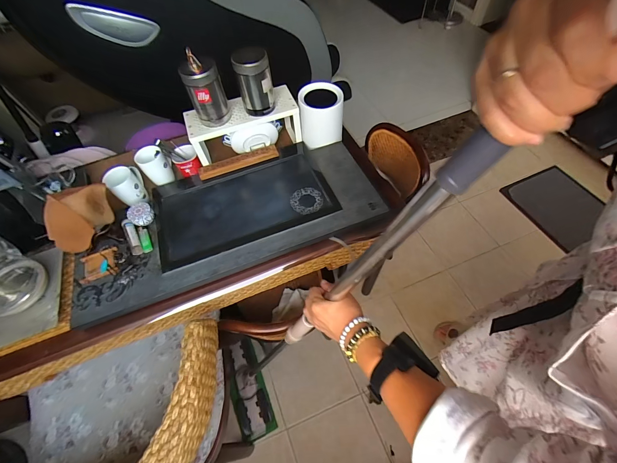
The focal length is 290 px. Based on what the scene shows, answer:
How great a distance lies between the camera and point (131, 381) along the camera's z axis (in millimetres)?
829

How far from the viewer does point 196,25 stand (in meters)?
1.09

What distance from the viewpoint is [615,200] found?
0.24 m

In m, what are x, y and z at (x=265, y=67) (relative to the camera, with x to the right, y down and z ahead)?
(-0.105, -0.404, 0.721)

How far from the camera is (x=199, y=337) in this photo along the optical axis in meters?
0.63

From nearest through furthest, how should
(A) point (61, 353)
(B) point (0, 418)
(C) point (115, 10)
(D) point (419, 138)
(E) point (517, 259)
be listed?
(A) point (61, 353)
(B) point (0, 418)
(C) point (115, 10)
(E) point (517, 259)
(D) point (419, 138)

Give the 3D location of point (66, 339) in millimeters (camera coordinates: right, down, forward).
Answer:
(-553, 246, 667)

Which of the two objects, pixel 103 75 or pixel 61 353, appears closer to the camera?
pixel 61 353

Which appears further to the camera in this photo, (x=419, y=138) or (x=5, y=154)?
(x=419, y=138)

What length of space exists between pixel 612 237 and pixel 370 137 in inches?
37.70

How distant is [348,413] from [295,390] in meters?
0.21

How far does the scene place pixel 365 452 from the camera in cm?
101.8

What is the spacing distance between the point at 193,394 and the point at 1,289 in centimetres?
57.5

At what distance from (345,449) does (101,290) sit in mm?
945

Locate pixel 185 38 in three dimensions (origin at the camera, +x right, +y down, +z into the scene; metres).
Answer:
(-0.483, -0.757, 1.146)

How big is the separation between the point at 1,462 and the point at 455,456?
1.59 meters

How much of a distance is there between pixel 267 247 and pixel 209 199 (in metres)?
0.26

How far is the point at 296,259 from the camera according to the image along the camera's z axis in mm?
755

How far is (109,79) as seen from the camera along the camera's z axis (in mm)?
1166

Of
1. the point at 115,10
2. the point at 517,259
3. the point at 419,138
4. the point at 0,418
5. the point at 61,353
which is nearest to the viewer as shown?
the point at 61,353

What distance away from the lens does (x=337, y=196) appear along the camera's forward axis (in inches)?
31.42

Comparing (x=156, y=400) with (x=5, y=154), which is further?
(x=156, y=400)

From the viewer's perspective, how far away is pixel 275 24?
1.28 meters
